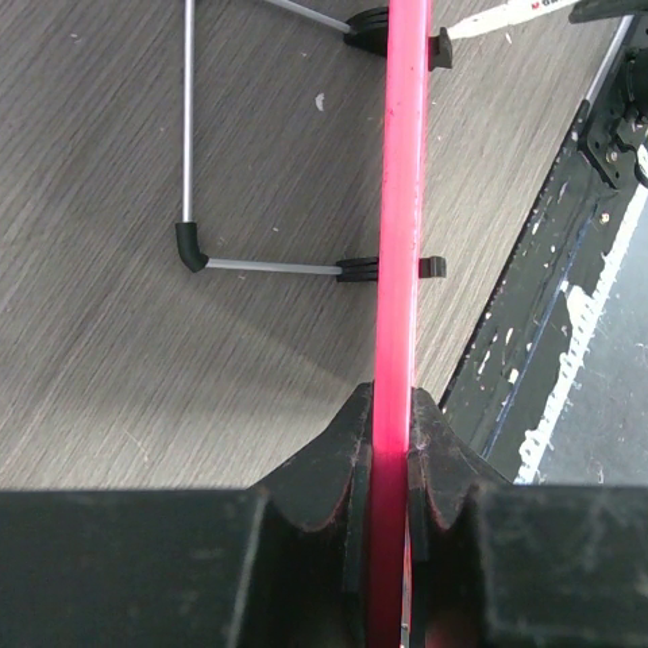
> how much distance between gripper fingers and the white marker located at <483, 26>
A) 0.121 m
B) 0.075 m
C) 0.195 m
C
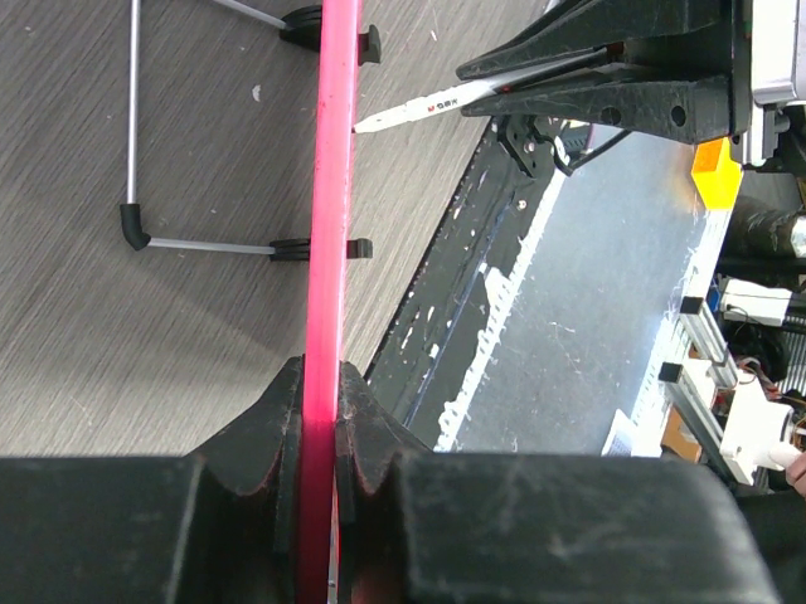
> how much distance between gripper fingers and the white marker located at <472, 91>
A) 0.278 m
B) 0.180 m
B
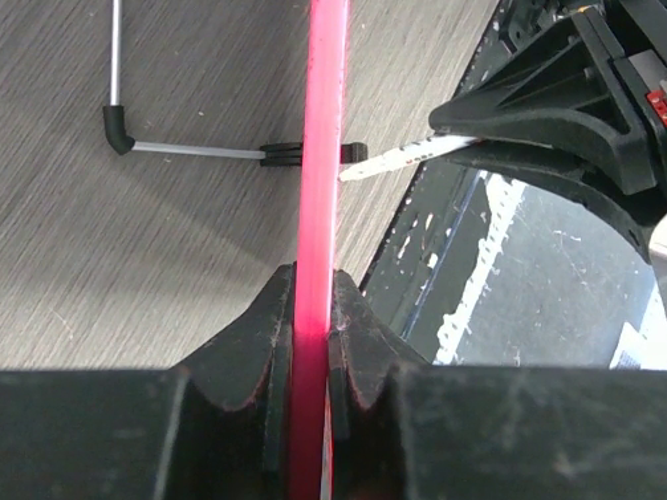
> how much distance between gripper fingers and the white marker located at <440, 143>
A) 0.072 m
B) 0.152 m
B
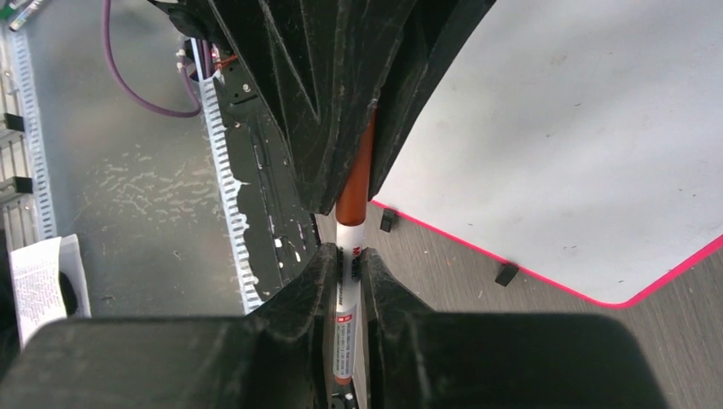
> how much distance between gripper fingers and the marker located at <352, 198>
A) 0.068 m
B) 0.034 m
B
